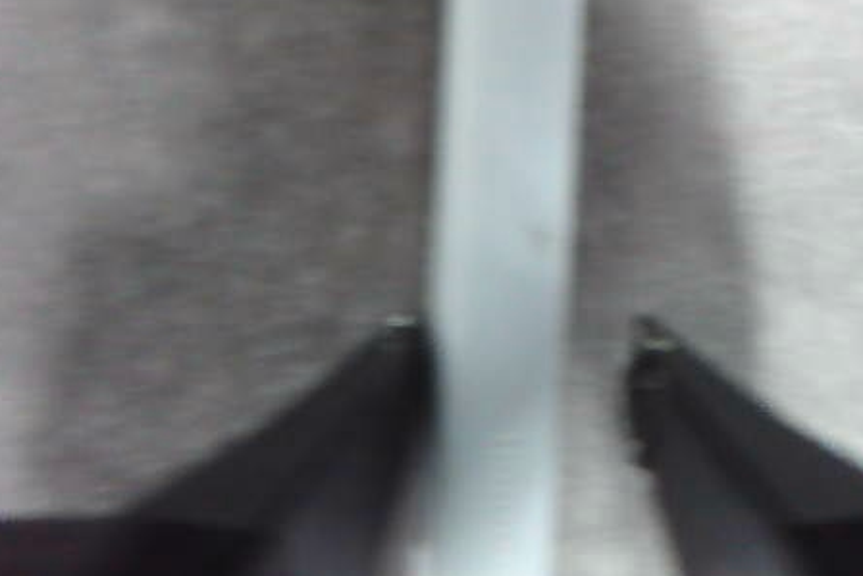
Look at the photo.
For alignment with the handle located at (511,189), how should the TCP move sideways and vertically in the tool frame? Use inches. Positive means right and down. -0.1, -1.1
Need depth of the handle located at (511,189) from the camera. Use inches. 4.6
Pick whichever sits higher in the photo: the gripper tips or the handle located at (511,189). the handle located at (511,189)
